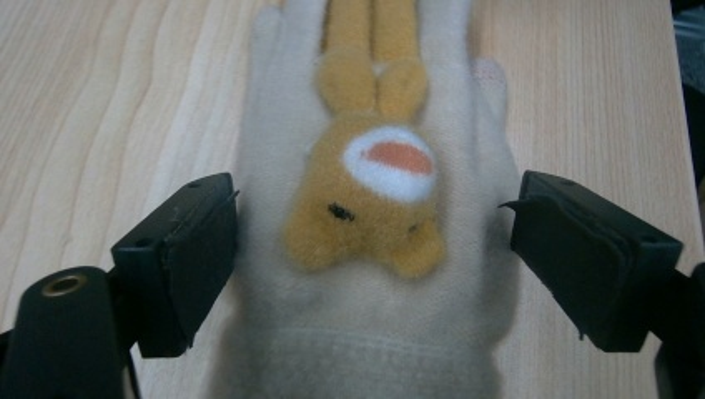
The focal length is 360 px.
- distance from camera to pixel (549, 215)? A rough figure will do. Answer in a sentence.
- The depth is 9 cm.
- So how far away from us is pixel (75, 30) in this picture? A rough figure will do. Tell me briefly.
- Approximately 16 cm.
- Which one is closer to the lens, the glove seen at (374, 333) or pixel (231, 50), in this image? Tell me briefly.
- The glove seen at (374, 333).
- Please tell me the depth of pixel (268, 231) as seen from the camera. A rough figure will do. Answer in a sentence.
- The depth is 9 cm.
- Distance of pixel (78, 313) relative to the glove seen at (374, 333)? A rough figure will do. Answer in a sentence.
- I'd say 6 cm.
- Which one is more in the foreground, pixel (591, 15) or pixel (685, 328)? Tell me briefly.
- Pixel (685, 328), by the look of it.
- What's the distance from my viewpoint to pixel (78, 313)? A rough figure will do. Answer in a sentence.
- I'd say 6 cm.
